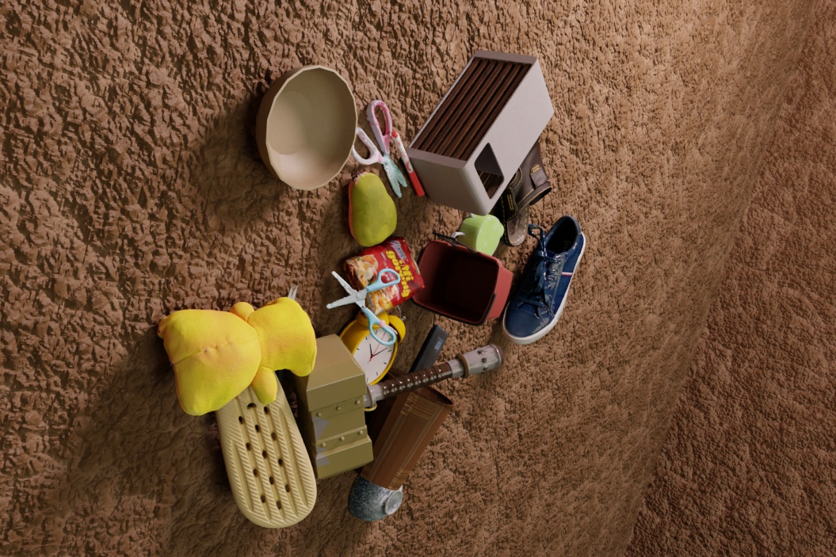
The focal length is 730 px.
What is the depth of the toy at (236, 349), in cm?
89.1
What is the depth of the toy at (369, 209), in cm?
105.0
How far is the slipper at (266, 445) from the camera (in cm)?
99.7
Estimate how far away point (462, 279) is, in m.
1.128
